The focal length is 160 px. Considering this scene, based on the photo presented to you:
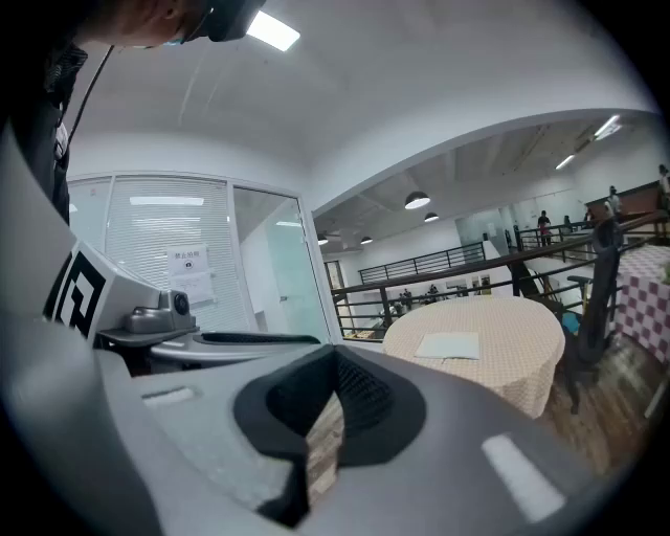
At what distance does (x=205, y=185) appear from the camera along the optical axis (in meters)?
1.246

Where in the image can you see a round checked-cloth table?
(513,377)

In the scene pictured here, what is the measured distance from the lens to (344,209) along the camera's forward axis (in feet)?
20.477

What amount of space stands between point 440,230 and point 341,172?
276.40 inches

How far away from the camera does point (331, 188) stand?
2.167 meters

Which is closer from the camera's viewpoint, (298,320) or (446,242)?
(298,320)

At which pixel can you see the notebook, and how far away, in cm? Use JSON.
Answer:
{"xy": [448, 345], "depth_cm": 63.0}

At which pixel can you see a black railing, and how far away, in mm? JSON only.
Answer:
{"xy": [462, 269], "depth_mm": 1330}

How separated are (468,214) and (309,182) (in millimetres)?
7478

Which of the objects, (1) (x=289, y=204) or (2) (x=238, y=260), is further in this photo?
(1) (x=289, y=204)

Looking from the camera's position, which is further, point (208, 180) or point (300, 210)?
point (300, 210)

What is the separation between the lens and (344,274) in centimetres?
846.6

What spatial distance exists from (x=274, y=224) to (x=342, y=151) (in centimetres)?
144.6

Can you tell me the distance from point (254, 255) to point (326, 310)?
1.212 metres

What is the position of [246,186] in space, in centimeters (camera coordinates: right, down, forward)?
(-105.9, -93.3, 158.4)

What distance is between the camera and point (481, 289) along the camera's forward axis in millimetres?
1253

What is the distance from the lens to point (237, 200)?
1.536 m

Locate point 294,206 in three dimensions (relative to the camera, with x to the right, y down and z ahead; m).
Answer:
(-0.632, -0.892, 2.226)

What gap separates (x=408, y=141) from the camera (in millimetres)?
1424

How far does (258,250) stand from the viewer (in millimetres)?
1688
